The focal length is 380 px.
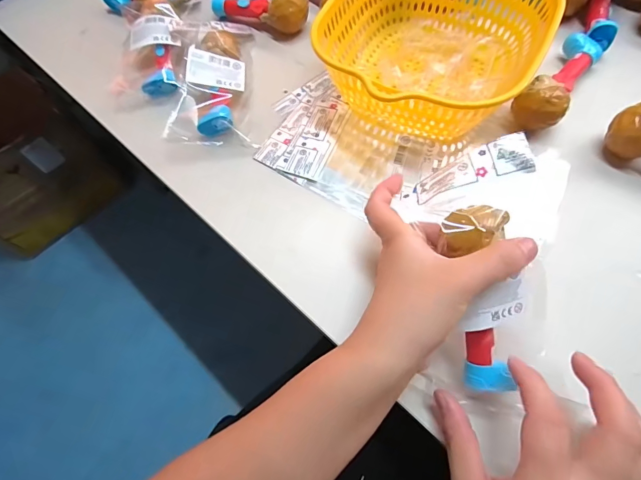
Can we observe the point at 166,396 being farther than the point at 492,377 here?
Yes

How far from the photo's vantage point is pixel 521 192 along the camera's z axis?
37.2 cm

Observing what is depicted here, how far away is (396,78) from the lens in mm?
398

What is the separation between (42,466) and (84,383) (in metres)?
0.23

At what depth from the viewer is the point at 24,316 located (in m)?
1.21

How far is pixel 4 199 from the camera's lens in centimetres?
102.4

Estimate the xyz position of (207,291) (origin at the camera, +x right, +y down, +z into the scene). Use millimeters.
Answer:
(-381, 170, 1278)

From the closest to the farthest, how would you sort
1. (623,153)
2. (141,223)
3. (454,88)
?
1. (623,153)
2. (454,88)
3. (141,223)

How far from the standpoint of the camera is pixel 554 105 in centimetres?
34.4

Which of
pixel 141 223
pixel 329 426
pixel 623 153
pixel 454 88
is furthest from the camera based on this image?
pixel 141 223

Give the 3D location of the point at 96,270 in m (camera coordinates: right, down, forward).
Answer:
(-0.756, 0.102, 1.275)

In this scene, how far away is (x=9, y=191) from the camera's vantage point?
102.0 centimetres

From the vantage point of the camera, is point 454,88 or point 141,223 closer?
point 454,88

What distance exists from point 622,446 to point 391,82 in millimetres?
347

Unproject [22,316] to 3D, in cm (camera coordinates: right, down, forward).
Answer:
(-95.6, 24.3, 121.0)

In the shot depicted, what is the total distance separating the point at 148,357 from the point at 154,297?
0.21 meters

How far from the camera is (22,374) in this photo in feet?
3.87

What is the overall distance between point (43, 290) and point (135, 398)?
0.47 m

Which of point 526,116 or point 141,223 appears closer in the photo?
point 526,116

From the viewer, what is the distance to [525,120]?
36.4 cm

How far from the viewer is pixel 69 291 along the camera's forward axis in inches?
49.61

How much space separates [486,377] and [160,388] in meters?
1.28

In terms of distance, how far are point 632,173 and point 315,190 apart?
0.957 ft
